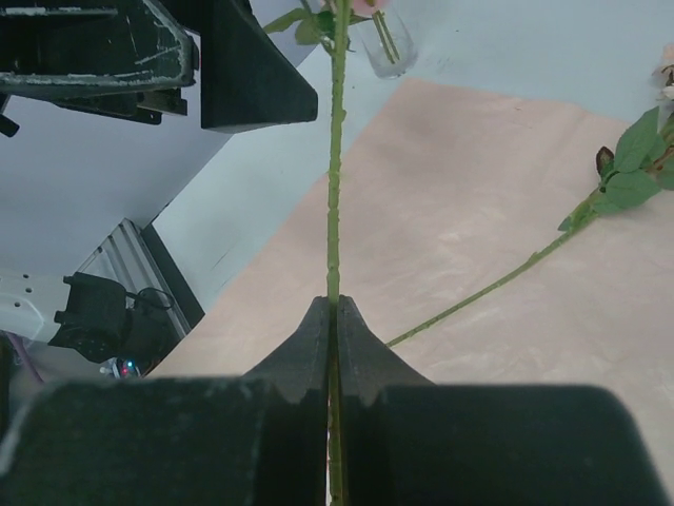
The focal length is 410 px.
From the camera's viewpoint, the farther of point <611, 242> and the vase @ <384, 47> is the vase @ <384, 47>.
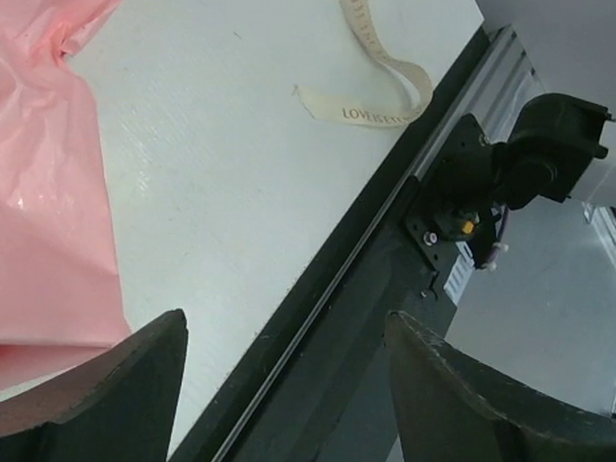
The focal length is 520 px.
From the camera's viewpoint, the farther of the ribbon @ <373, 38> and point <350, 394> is the ribbon @ <373, 38>.
